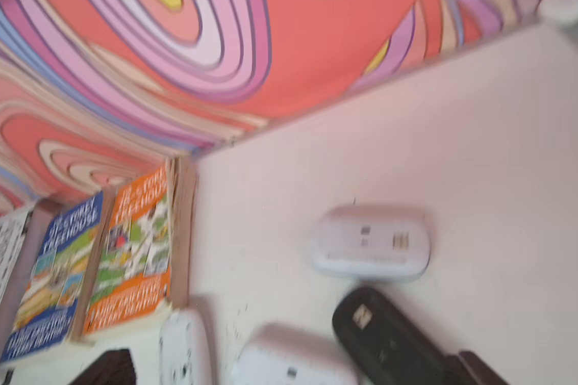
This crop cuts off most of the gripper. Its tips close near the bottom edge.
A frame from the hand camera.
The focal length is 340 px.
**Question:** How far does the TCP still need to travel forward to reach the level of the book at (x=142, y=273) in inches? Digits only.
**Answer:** 9.7

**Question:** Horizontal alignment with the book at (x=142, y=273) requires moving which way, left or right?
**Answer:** left

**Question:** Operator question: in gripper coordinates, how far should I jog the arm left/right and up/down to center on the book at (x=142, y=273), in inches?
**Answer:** 7.0 to the left, 7.3 down

